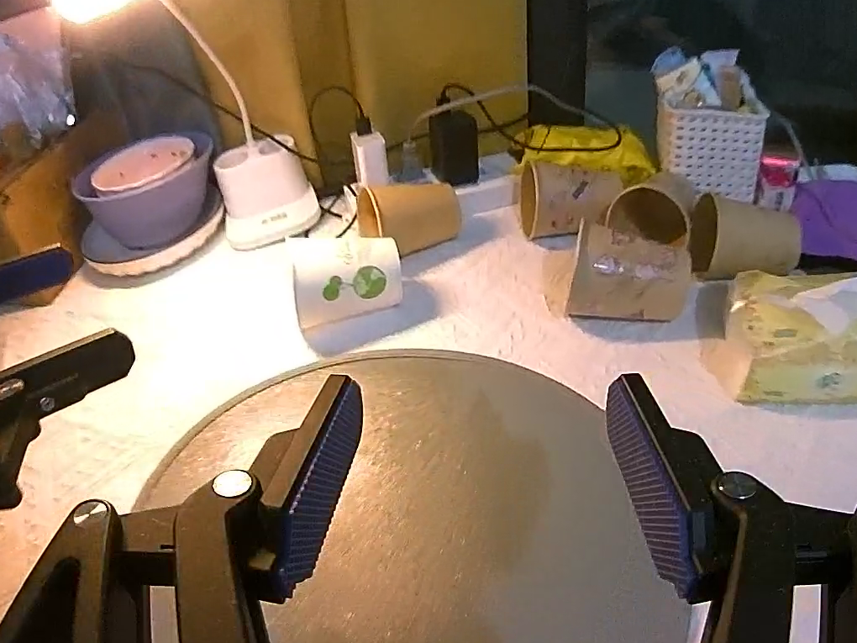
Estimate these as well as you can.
Suppose the yellow tissue pack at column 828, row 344 gets packed so it sits right over the lamp. In the photo, does the yellow tissue pack move left or right? left
Which way would a fan aimed from the yellow tissue pack at the white paper cup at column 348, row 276 push the air, left or right as seen by the camera? left
With x growing to the right, is centre_x minus the lamp's x greater than zero? yes
Turn the image a quarter turn counterclockwise. Which of the lamp or the yellow tissue pack would then be further left? the lamp
